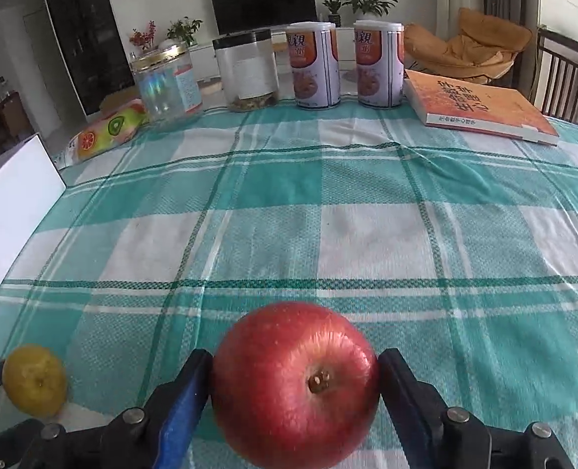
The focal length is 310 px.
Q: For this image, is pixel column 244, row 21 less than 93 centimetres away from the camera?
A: No
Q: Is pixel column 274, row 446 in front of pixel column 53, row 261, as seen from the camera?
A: Yes
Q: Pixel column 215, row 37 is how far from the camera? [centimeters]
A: 232.3 centimetres
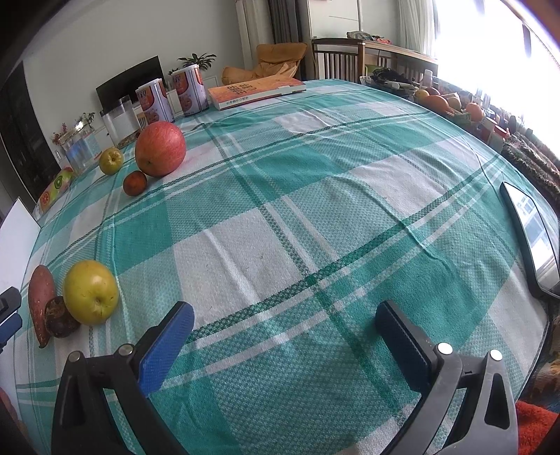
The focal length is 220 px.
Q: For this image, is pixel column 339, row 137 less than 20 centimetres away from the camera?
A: No
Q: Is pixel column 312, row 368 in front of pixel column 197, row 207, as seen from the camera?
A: Yes
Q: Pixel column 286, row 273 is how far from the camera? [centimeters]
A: 13.2 centimetres
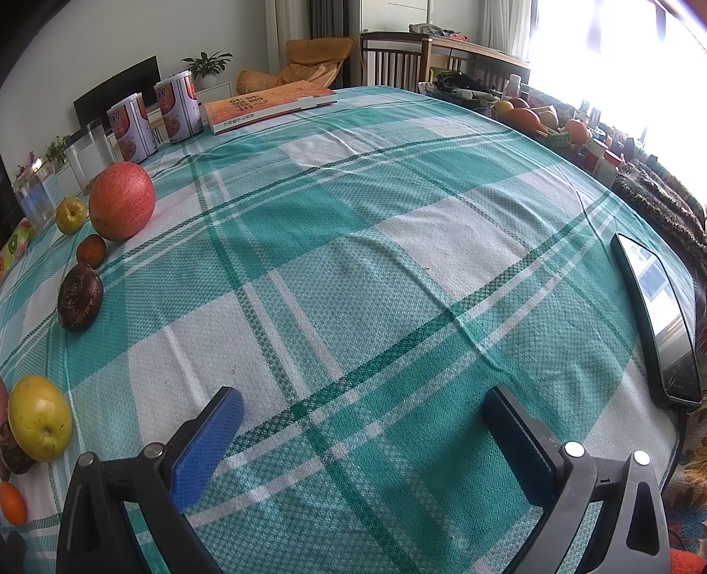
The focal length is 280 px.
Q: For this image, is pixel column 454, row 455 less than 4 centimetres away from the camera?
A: No
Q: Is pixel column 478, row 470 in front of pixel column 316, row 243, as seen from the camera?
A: Yes
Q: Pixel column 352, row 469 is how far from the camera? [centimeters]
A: 8.9 centimetres
